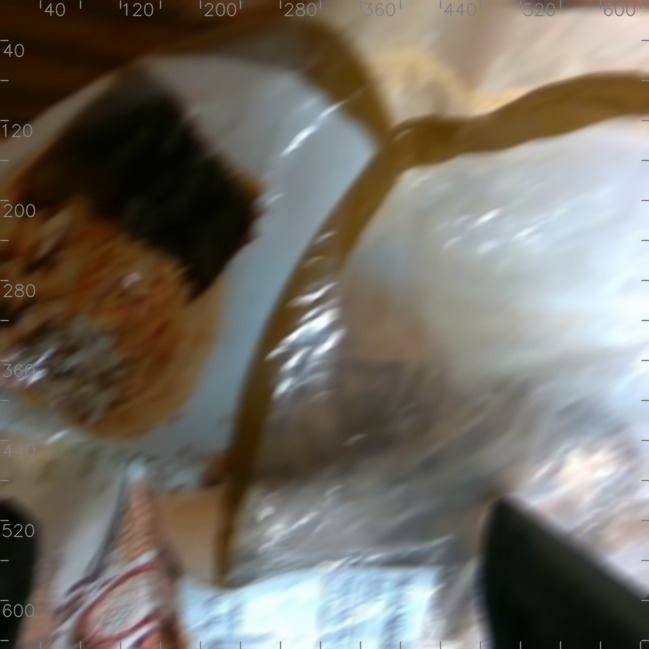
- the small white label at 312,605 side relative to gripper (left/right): right
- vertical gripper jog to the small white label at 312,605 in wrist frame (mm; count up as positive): -3
